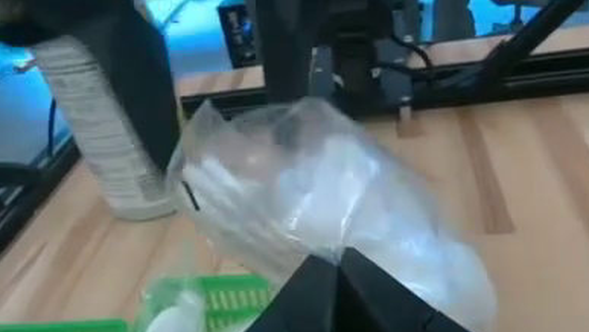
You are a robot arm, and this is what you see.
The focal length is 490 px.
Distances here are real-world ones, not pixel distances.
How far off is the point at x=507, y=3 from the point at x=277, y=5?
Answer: 230.6 cm
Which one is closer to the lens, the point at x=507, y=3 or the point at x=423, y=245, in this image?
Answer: the point at x=423, y=245
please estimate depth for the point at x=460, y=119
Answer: 54.5 cm
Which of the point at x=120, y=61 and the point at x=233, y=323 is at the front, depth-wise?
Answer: the point at x=120, y=61
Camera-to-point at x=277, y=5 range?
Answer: 14.5 cm
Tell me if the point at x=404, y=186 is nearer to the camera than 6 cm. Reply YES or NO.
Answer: NO
